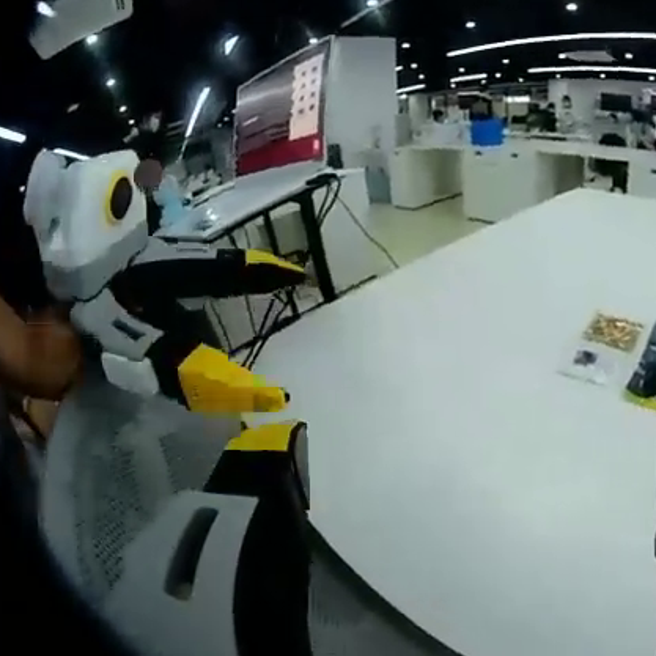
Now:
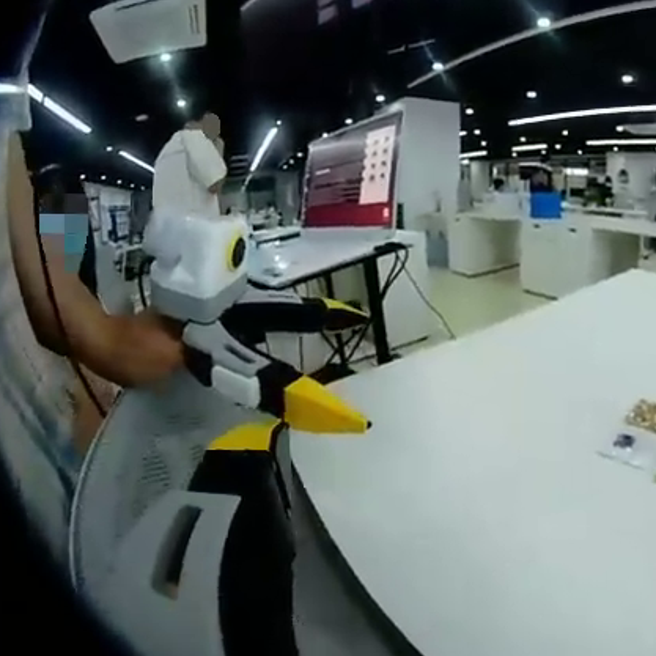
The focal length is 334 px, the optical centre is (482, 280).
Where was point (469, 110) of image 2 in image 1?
[405, 45]
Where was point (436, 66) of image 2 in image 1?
[371, 3]
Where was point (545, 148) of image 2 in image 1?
[484, 78]
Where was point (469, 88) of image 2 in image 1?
[405, 22]
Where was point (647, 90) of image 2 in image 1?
[592, 18]
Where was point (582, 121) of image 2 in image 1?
[523, 50]
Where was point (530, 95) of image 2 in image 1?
[469, 25]
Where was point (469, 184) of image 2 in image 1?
[407, 118]
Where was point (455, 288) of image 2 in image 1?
[398, 222]
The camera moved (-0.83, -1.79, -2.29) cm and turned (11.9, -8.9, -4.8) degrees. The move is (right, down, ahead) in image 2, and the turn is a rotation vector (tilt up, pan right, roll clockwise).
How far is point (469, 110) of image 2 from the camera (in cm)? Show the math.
Same point in image 1: (405, 45)
Lens distortion: too large to triangulate
Estimated depth ≈ 530.0 cm
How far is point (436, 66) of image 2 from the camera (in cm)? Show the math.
Same point in image 1: (371, 3)
Lens distortion: too large to triangulate
Estimated depth ≈ 358.8 cm
